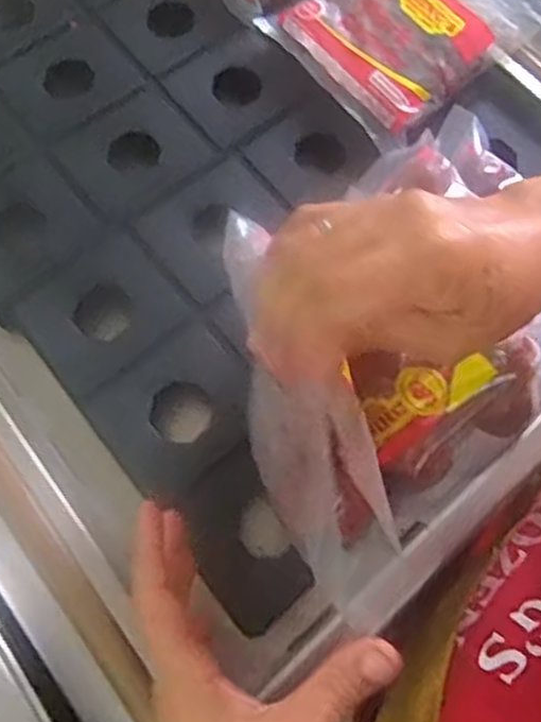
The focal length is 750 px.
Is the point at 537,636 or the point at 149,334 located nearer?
the point at 537,636

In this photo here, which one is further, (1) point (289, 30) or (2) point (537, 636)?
(1) point (289, 30)

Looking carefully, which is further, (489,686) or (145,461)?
(145,461)

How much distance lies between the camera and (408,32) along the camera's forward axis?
1.634ft

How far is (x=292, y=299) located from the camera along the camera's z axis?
0.897ft

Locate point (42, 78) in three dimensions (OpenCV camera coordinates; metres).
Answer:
(-0.168, -0.209, 0.538)

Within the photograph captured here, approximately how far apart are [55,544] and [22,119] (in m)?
0.289

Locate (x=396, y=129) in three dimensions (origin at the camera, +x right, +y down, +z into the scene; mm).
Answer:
(87, -161, 498)

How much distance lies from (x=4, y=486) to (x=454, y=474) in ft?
0.813

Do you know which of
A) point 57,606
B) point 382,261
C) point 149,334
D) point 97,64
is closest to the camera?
point 382,261

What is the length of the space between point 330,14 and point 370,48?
0.142 ft

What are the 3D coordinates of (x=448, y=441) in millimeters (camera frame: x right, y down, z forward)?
(96, 40, 412)

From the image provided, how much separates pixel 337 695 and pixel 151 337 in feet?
0.798

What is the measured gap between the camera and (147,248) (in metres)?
0.506

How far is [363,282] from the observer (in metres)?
0.254

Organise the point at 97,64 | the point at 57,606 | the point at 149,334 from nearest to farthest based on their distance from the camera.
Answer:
1. the point at 57,606
2. the point at 149,334
3. the point at 97,64

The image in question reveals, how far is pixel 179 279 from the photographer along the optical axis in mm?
500

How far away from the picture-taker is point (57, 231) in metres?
0.508

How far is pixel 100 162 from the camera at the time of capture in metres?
0.521

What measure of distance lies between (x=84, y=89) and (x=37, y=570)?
0.321 metres

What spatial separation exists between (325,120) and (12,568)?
0.334 m

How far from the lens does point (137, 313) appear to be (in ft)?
1.623

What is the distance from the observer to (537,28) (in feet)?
1.691
